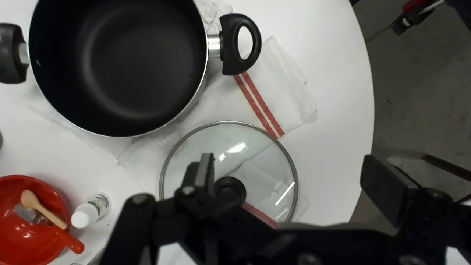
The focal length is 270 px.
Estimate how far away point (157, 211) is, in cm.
10.6
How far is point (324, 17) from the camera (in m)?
0.48
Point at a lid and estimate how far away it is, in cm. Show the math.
Pixel: (252, 157)
Endpoints: (169, 153), (297, 182)
Span in pixels = sqrt((297 - 169)**2 + (182 - 153)**2) = 131 px
Real span ~ 24.1 cm
Depth = focal length * real span / span in pixels = 270 * 24.1 / 131 = 49.7 cm
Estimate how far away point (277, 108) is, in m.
0.49
